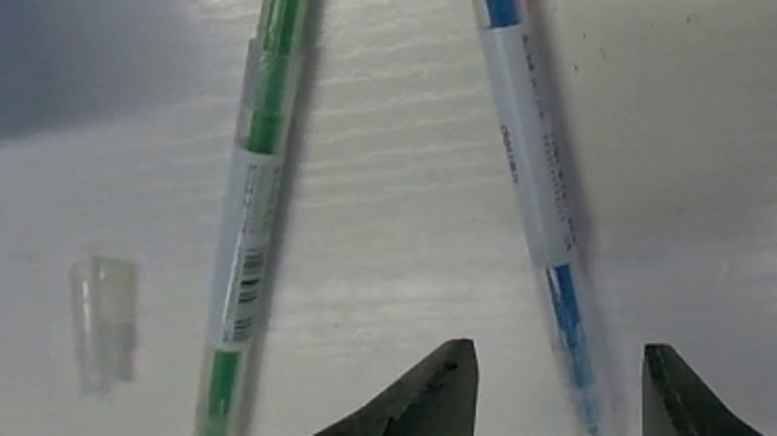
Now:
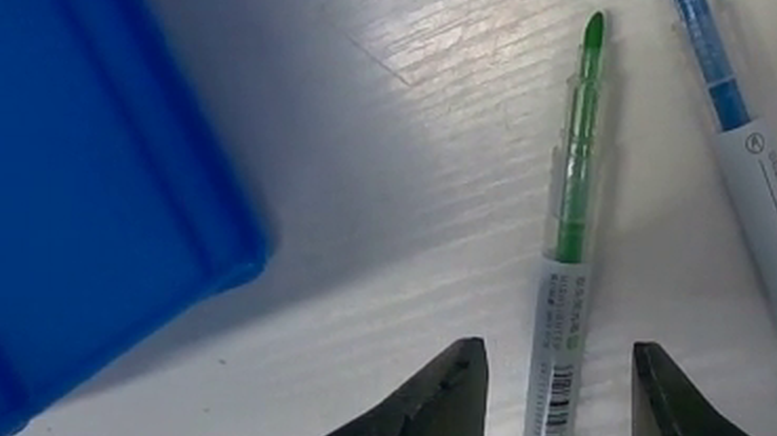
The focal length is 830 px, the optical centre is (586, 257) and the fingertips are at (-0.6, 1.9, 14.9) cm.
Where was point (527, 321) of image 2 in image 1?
[218, 197]
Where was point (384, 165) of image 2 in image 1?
[79, 20]
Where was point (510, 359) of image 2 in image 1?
[202, 233]
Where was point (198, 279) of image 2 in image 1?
out of view
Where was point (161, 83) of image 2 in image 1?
out of view
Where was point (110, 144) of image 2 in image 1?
out of view
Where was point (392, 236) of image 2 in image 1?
[87, 93]
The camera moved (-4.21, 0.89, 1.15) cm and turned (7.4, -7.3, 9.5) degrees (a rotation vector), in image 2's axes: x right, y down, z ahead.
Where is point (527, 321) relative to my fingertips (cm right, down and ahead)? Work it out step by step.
Same point in image 1: (218, 197)
Lens distortion: small
Without the rotation = (218, 197) rotated by (-7.4, 7.3, -9.5) degrees = (341, 355)
Parallax in x = 341 - 527 = -186 px
Pixels from centre = 341 - 586 = -245 px
Depth = (focal length * move right - pixels from centre * move ahead) / parallax = (830 * (-4.21) - (-245) * 1.15) / (-186) = (-3494.3 - (-281.75)) / (-186) = -3212.55 / (-186) = 17.3 cm
Right of the camera = (x - centre x) * depth / focal length = (527 - 586) * 17.3 / 830 = -1.2 cm
Down from the camera = (y - centre y) * depth / focal length = (321 - 257) * 17.3 / 830 = 1.3 cm
Offset = (right, down, depth) - fingertips = (-1.2, 1.3, 17.3) - (-0.6, 1.9, 14.9) = (-0.6, -0.6, 2.4) cm
Would the fingertips close on that exact spot? no
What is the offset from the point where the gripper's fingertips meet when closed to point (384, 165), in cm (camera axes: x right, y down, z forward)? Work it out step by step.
Same point in image 1: (79, 20)
Lens distortion: small
Without the rotation = (79, 20) rotated by (-7.4, 7.3, -9.5) degrees = (203, 214)
Parallax in x = 203 - 384 = -181 px
Pixels from centre = 203 - 586 = -383 px
Depth = (focal length * move right - pixels from centre * move ahead) / parallax = (830 * (-4.21) - (-383) * 1.15) / (-181) = (-3494.3 - (-440.45)) / (-181) = -3053.85 / (-181) = 16.9 cm
Right of the camera = (x - centre x) * depth / focal length = (384 - 586) * 16.9 / 830 = -4.1 cm
Down from the camera = (y - centre y) * depth / focal length = (165 - 257) * 16.9 / 830 = -1.9 cm
Offset = (right, down, depth) - fingertips = (-4.1, -1.9, 16.9) - (-0.6, 1.9, 14.9) = (-3.5, -3.8, 2.0) cm
Would the fingertips close on that exact spot? no
